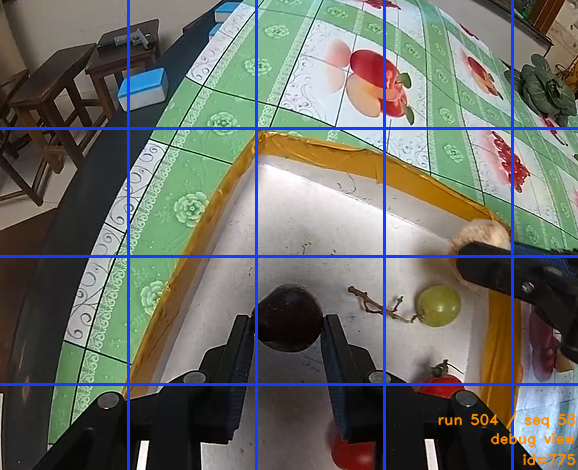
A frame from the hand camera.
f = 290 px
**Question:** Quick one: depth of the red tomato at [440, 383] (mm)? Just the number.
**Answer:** 127

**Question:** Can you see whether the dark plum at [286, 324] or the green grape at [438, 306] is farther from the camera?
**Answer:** green grape

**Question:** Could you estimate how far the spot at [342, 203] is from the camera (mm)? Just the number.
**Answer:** 191

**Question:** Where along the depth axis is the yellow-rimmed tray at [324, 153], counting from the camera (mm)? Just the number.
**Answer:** 168

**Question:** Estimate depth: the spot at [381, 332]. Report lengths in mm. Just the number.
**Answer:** 159

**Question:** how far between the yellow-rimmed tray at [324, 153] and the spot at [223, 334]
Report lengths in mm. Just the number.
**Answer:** 117

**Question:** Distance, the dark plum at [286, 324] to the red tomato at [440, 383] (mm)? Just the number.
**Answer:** 96

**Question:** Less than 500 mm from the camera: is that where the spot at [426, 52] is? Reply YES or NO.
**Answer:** YES.

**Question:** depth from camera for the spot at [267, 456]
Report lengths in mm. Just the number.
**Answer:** 120

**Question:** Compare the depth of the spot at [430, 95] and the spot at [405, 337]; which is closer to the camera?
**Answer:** spot at [405, 337]

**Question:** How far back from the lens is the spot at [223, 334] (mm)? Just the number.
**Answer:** 145

